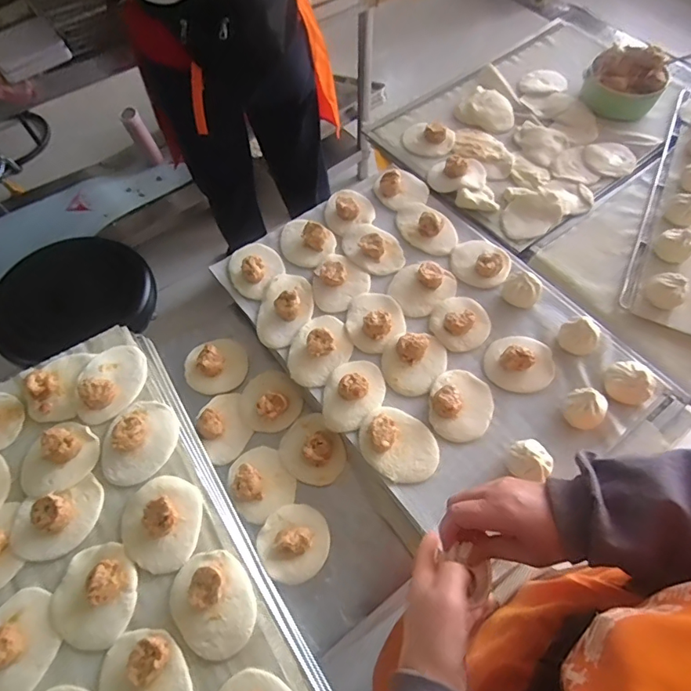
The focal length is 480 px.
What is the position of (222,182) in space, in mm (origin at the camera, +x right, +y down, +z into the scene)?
(-329, -433, 1271)

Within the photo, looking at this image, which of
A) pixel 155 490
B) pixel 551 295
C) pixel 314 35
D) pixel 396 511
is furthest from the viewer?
pixel 314 35

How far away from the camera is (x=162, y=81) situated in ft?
3.319

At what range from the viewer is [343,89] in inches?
78.87

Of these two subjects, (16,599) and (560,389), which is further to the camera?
(560,389)

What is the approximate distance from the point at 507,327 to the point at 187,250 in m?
1.465

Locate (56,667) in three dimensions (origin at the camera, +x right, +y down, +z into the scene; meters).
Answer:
(-0.299, 0.333, 0.493)

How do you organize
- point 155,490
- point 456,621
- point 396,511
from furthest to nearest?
1. point 396,511
2. point 155,490
3. point 456,621

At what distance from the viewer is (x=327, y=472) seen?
2.127 feet

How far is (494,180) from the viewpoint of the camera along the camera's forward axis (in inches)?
34.04

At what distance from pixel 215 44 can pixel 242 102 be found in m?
0.162

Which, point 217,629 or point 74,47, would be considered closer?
point 217,629

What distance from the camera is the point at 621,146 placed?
0.897 m

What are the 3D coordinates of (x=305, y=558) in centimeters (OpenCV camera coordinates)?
(-5.0, 26.7, 59.6)

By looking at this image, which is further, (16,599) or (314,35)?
(314,35)

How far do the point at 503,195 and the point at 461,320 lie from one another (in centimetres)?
29.6

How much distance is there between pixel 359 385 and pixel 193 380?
0.258m

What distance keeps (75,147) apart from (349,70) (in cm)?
114.9

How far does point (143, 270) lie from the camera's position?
103.0 cm

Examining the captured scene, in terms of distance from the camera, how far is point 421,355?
678 mm

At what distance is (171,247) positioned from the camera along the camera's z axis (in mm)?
1840

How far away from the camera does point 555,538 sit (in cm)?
38.8

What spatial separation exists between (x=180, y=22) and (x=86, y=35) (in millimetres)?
417
